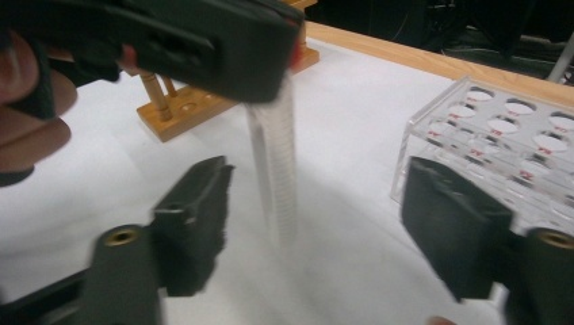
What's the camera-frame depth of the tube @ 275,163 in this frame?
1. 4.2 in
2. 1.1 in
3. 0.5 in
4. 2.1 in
1
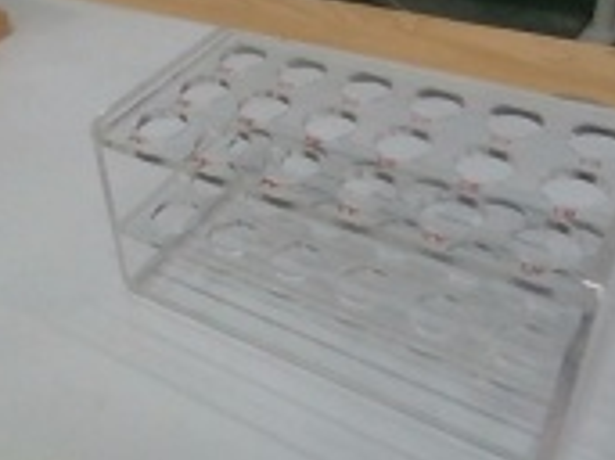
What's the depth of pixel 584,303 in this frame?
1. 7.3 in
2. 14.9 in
1
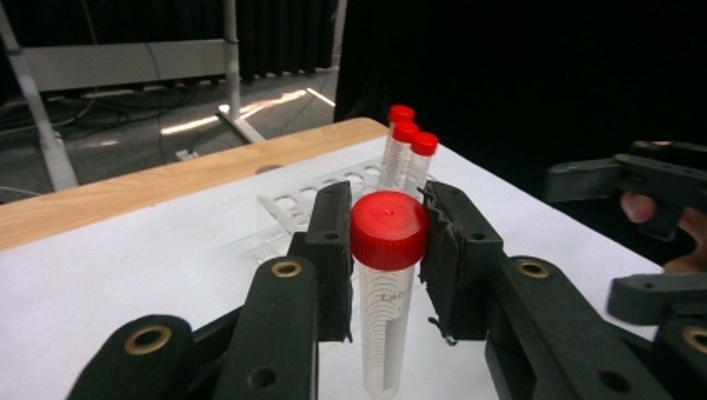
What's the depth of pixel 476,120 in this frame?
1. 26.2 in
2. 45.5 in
2
